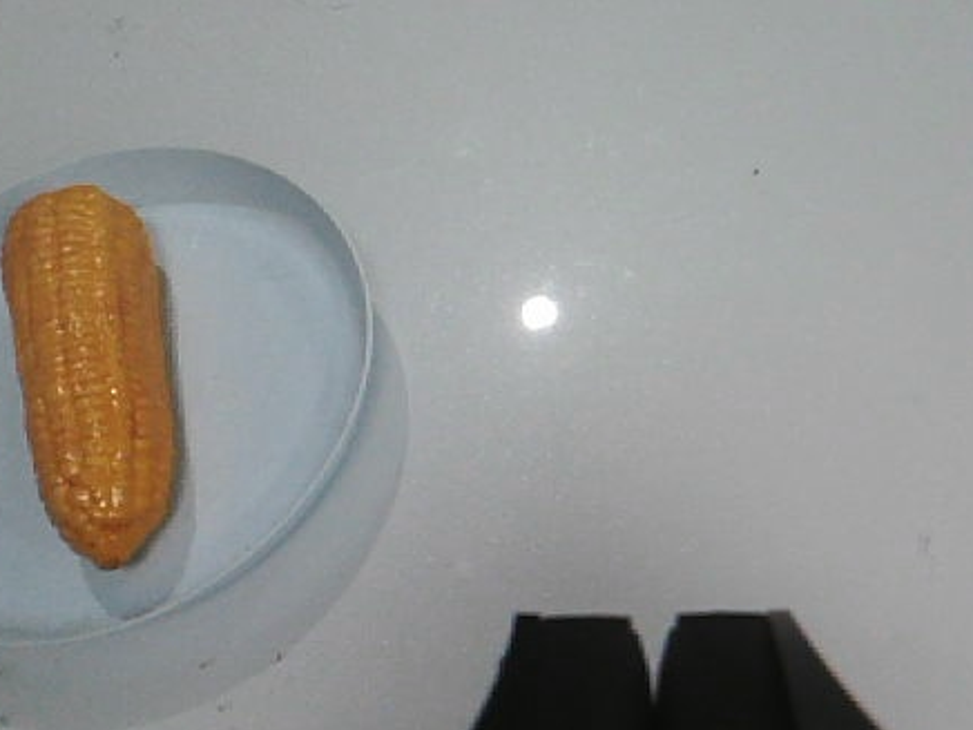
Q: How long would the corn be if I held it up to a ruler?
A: Estimated 131 millimetres.
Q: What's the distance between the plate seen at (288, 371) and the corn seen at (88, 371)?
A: Roughly 63 millimetres in a straight line.
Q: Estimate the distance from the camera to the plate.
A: Looks like 381 millimetres.
